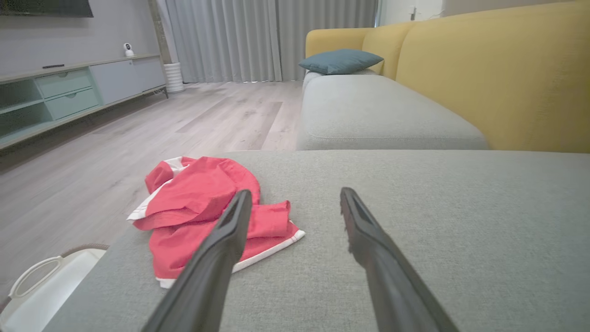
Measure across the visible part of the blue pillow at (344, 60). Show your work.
True size ≈ 65.1 cm
Edge pixels: (298, 64), (383, 58)
Size in pixels = √((383 − 298)² + (64 − 58)²) = 85 px
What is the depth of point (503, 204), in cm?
29.6
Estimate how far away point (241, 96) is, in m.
2.726
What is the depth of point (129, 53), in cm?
246.9
